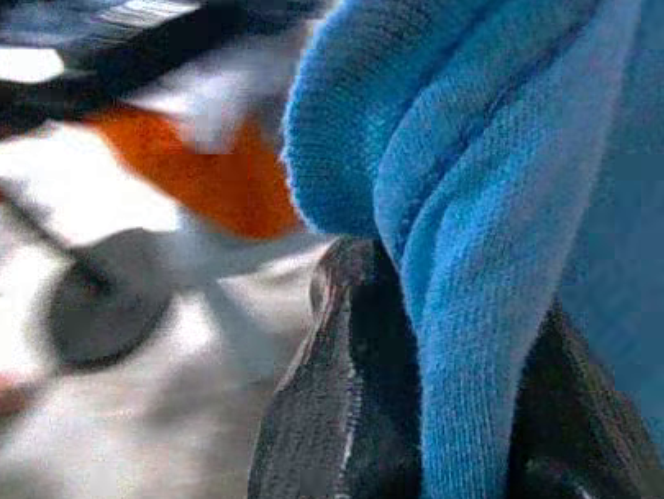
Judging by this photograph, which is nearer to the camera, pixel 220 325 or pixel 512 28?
pixel 512 28

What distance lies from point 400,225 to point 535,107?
17mm

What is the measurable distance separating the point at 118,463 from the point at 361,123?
1043mm

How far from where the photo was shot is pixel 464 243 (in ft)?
0.19

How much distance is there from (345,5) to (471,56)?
0.55 inches

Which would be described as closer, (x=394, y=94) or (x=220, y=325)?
(x=394, y=94)

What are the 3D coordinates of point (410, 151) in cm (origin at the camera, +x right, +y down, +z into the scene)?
(0.8, -0.9, 6.4)

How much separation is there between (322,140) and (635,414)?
0.04 metres

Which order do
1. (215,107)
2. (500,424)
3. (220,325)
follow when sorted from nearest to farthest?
1. (500,424)
2. (215,107)
3. (220,325)

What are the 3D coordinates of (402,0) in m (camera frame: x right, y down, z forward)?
(0.007, -0.024, 0.063)

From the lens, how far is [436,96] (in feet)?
0.20

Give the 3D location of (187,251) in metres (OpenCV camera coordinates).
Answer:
(-0.184, 0.002, 0.869)

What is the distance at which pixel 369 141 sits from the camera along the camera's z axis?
0.235 ft

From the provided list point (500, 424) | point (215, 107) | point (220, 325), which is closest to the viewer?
point (500, 424)

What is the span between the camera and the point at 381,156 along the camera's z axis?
0.07 meters

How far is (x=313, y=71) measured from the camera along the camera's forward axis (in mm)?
69

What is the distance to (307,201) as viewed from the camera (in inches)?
3.13

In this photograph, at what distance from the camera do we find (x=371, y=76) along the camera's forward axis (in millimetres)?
68

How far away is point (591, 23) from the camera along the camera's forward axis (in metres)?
0.06

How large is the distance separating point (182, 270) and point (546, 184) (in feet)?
2.75

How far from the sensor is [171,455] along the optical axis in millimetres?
990

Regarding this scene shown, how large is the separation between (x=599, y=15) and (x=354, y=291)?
36mm
